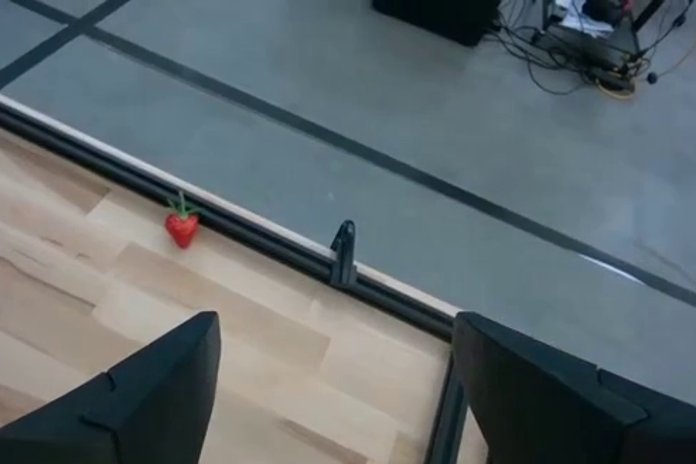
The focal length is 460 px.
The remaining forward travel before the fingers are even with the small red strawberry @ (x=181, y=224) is 341 millimeters.
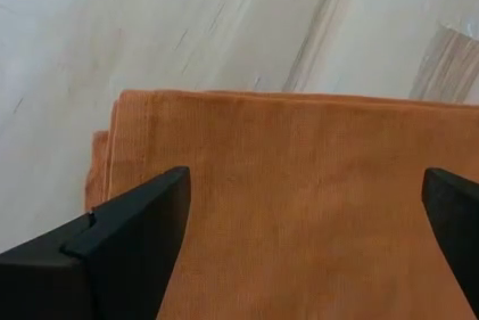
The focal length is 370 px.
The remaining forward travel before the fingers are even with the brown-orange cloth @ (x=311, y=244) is 33 millimeters.
